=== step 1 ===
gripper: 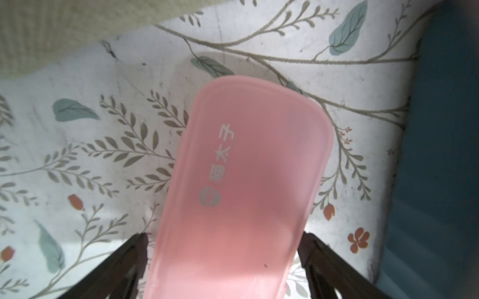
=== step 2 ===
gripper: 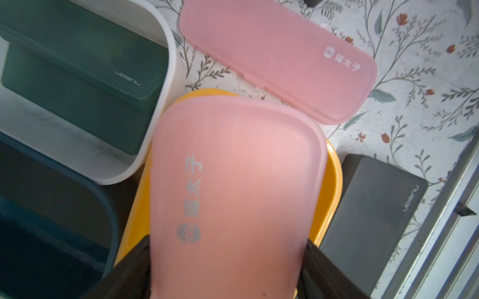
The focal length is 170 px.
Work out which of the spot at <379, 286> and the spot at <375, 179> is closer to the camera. The spot at <375, 179> is closer to the camera.
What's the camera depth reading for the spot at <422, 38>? Estimated at 18 cm.
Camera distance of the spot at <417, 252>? It's about 20 cm away.
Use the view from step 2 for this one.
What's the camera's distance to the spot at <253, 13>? I'd estimate 19 cm.
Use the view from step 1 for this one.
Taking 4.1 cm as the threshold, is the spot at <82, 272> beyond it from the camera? yes
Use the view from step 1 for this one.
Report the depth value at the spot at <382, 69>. It's roughly 10 cm from the lens.
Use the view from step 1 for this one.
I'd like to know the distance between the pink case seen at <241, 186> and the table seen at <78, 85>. roughly 10 cm
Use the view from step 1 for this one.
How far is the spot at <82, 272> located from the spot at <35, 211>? Just about 4 cm.
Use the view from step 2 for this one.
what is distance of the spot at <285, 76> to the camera 19 cm, roughly.
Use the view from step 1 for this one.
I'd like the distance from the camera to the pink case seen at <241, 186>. Its depth is about 9 cm.
